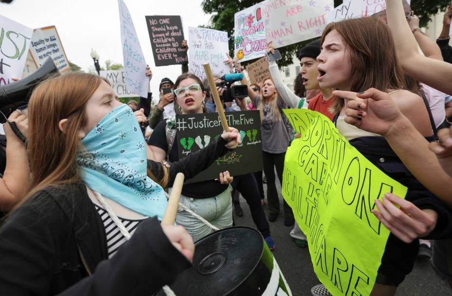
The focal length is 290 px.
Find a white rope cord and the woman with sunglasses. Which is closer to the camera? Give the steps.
White rope cord: at (195, 214), depth ≈ 92.4 cm
Woman with sunglasses: at (201, 191), depth ≈ 143.4 cm
Depths: 92.4 < 143.4
Answer: white rope cord
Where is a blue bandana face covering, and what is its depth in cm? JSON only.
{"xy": [121, 163], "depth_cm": 79.3}
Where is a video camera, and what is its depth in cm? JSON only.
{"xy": [232, 89], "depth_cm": 167.9}
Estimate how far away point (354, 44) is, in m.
0.904
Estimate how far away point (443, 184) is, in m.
0.686
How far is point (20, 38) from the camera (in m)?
1.526
